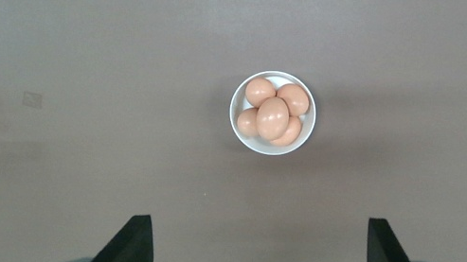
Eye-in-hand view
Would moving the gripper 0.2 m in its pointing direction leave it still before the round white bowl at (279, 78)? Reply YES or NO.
YES.
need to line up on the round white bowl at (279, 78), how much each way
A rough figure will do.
0.00 m to the right, 0.04 m up.
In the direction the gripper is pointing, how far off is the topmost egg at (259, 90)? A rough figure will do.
0.34 m.
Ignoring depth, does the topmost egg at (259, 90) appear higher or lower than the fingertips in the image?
Higher.
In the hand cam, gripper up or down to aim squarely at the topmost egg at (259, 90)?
Up.
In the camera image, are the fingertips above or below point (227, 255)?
Above.
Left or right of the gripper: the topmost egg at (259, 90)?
Left.
